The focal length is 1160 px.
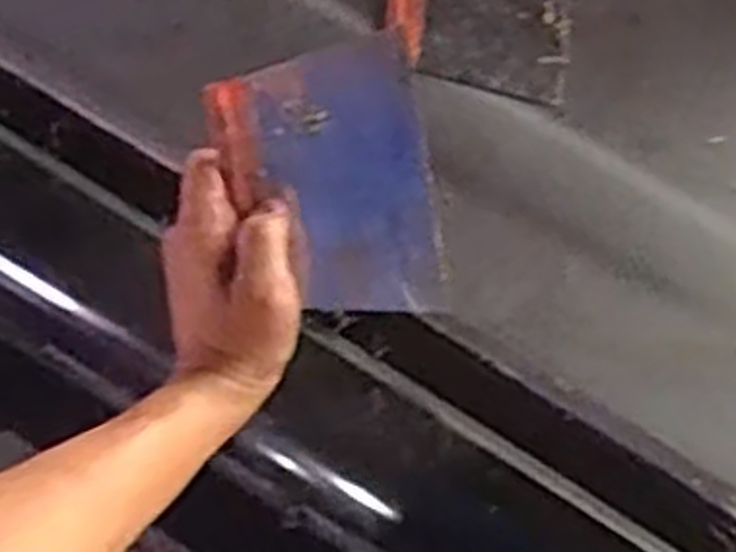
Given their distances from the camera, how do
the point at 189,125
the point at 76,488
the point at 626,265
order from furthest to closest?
the point at 189,125
the point at 626,265
the point at 76,488

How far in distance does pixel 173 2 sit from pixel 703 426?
38.6cm

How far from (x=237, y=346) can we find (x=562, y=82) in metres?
0.231

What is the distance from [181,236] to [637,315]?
0.235 metres

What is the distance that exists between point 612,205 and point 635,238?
0.022 m

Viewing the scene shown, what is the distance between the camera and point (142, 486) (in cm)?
51.2

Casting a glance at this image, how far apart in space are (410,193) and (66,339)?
24.3 centimetres

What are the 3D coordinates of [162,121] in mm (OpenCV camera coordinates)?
(-118, -91, 681)

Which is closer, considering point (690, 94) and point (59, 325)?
point (690, 94)

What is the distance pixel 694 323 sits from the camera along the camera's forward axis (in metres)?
0.592

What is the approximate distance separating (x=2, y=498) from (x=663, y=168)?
0.363 meters

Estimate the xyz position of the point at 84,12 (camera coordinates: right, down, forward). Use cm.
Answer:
(-16.8, -15.8, 69.8)

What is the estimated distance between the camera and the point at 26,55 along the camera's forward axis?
2.300ft

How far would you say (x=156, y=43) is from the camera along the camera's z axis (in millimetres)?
689

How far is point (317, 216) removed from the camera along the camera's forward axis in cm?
59.2

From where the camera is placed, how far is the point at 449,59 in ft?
2.132

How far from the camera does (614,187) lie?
0.611 meters

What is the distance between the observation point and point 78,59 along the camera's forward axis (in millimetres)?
695

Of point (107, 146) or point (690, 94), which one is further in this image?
point (107, 146)

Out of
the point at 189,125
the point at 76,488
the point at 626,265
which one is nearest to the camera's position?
the point at 76,488

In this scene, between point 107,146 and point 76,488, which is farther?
point 107,146

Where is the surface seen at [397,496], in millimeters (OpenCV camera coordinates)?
(16, 114, 616)

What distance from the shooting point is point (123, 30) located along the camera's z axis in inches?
27.23
